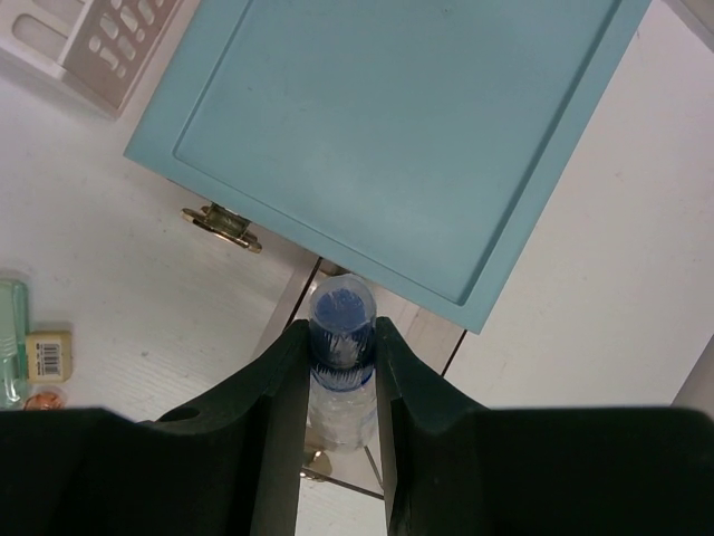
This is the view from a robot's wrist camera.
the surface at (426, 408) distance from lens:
2.9 inches.
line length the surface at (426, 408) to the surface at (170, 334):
10.9 inches.
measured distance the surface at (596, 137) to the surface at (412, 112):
10.2 inches.
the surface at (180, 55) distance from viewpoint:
6.2 inches.
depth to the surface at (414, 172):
7.3 inches.
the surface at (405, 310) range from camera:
13.6 inches.
